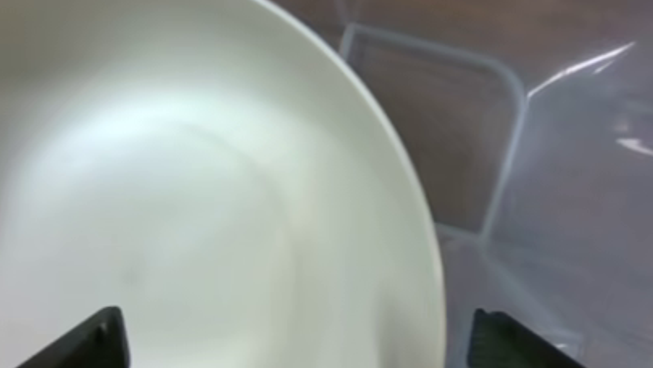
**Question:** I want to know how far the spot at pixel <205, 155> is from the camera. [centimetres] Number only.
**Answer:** 18.2

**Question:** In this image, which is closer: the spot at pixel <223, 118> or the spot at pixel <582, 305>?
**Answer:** spot at pixel <223, 118>

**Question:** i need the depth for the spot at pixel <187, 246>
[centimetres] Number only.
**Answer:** 18.6

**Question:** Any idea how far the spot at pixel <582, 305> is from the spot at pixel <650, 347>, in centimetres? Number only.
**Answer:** 2.8

